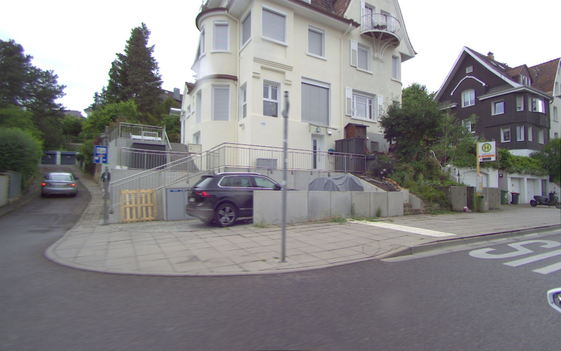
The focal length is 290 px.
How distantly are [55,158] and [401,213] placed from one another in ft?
215

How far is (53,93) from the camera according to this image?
3854 centimetres

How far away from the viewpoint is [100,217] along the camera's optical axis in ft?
40.3

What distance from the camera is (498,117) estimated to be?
31.5 metres

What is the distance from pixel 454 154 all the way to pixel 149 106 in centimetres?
3094

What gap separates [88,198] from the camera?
57.0 ft

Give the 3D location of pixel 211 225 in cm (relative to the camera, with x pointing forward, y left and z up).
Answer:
(838, 206, -135)

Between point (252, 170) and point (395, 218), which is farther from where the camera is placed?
point (252, 170)

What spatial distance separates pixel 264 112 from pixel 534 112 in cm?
3171

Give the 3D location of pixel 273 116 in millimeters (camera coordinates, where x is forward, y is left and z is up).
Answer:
(15092, 498, 3084)

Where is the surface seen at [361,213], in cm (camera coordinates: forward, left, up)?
(1079, -295, -131)

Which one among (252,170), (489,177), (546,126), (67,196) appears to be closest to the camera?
(252,170)

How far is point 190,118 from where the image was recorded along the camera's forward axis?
17594mm

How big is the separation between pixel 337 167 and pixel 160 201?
337 inches

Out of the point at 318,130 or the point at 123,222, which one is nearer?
the point at 123,222

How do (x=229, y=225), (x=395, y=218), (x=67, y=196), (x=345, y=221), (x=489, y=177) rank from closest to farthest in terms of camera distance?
(x=229, y=225) → (x=345, y=221) → (x=395, y=218) → (x=67, y=196) → (x=489, y=177)

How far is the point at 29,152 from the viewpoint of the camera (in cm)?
1598

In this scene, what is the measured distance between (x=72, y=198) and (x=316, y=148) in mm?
14621

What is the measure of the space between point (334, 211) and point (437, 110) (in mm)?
9205

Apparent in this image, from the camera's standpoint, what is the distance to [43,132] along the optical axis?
3637 centimetres

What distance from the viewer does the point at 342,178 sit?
12185 mm

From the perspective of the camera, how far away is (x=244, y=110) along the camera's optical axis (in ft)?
52.5

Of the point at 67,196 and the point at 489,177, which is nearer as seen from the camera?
the point at 67,196
